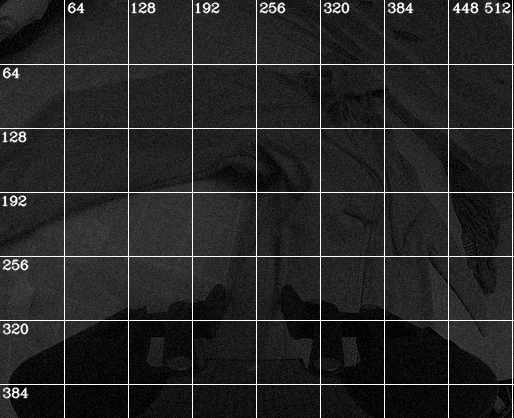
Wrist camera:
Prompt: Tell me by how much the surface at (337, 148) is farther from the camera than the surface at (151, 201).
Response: 3.8 in

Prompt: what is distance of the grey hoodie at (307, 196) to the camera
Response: 8.4 in

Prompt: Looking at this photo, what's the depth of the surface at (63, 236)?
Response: 5.6 in

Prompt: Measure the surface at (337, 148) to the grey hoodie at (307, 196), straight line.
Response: 4.2 in

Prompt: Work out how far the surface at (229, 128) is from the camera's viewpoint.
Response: 9.4 in

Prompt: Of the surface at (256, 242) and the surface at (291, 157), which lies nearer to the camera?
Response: the surface at (256, 242)

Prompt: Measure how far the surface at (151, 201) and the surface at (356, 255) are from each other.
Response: 8.1 in

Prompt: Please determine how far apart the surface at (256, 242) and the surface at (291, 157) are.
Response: 3.6 in

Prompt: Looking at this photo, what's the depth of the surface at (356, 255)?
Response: 9.8 in

